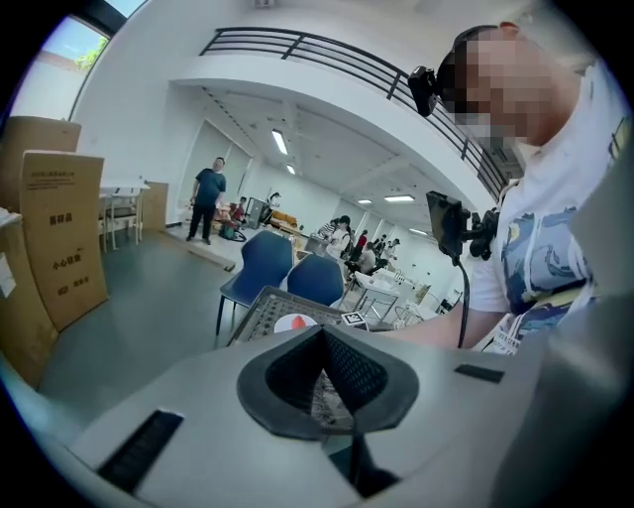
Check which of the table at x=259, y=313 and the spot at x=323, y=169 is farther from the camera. the spot at x=323, y=169
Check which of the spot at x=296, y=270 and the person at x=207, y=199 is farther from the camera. the person at x=207, y=199
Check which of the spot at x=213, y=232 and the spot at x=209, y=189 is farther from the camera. the spot at x=213, y=232
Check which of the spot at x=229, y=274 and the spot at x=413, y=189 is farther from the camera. the spot at x=413, y=189
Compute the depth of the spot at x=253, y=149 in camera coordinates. approximately 4.6 m
